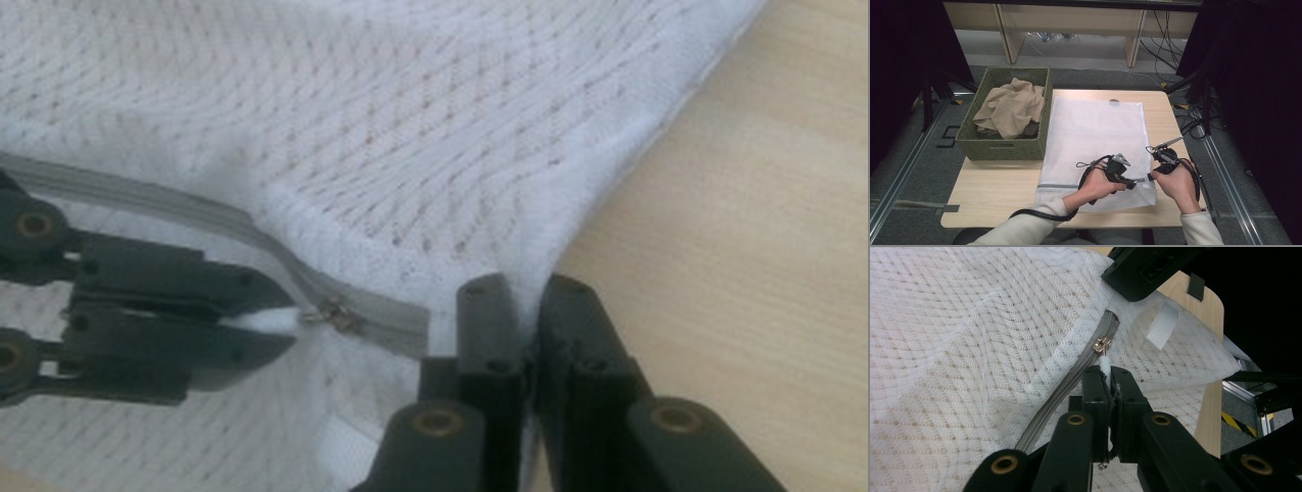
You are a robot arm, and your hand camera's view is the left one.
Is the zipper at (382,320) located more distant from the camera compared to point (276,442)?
No
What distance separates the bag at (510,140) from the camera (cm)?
14.0
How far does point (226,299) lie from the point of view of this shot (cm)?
12.5
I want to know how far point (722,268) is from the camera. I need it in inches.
5.9
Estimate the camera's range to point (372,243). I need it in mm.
140
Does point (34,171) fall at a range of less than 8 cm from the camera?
No
